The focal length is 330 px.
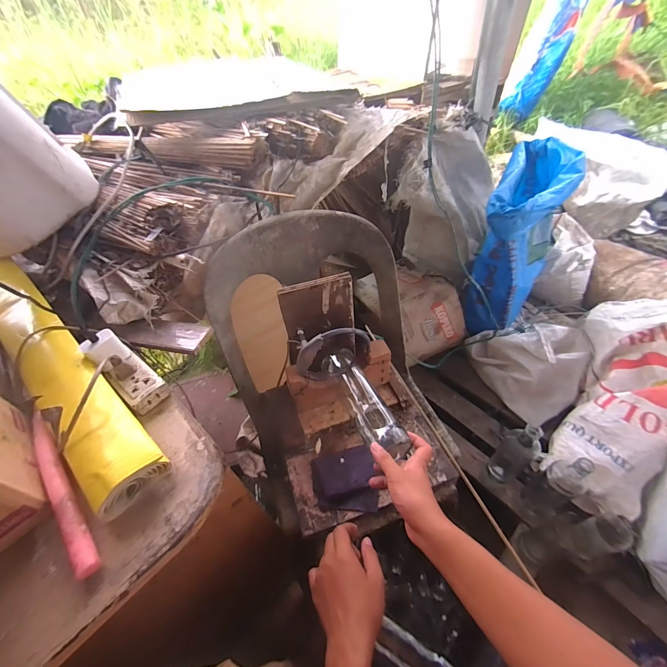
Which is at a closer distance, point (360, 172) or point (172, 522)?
point (172, 522)

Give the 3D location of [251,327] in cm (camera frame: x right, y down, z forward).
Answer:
(-27.9, -2.1, 111.5)

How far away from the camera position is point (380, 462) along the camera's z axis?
0.486 m

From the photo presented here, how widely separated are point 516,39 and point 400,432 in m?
1.512

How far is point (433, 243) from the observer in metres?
1.217

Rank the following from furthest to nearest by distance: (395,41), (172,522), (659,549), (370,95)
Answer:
(395,41)
(370,95)
(659,549)
(172,522)

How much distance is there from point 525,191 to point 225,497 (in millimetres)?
1274

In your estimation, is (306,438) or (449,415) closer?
(306,438)

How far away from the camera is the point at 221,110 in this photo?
0.717m

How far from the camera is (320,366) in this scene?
669 mm

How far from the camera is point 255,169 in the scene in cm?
71.2

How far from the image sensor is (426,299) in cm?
104.4

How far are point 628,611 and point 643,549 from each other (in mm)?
143

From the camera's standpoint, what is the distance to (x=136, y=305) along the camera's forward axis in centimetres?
53.7

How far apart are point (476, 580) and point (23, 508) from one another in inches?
18.85

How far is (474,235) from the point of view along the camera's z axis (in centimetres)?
121.8

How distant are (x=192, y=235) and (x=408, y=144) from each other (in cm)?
82.1

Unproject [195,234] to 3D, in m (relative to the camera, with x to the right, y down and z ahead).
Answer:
(-0.260, -0.187, 0.618)

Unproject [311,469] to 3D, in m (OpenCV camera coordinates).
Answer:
(-0.044, 0.265, 0.639)

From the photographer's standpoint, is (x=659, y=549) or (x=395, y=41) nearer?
(x=659, y=549)

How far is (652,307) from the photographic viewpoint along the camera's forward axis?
0.909 m

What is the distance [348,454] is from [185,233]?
520mm

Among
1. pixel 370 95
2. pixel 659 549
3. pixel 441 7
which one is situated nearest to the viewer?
pixel 659 549
